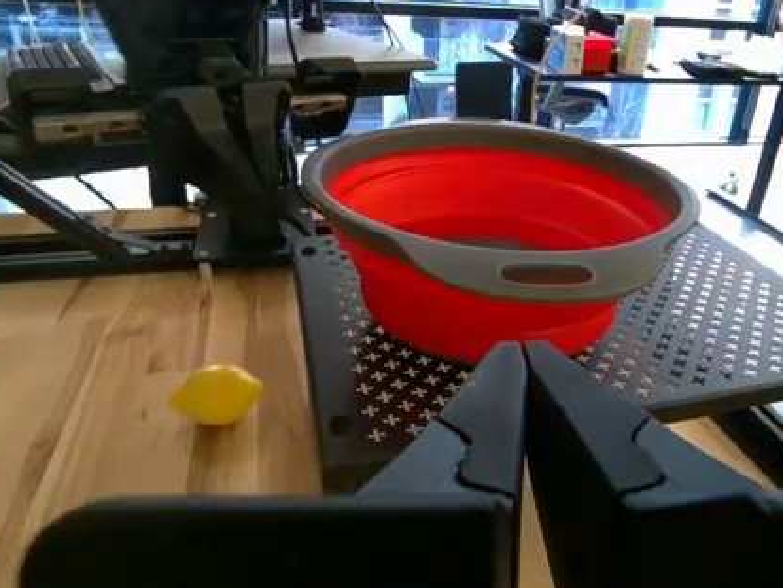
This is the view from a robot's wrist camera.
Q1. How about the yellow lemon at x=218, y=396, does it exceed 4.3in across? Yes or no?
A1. no

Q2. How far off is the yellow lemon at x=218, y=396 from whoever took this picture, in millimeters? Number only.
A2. 431

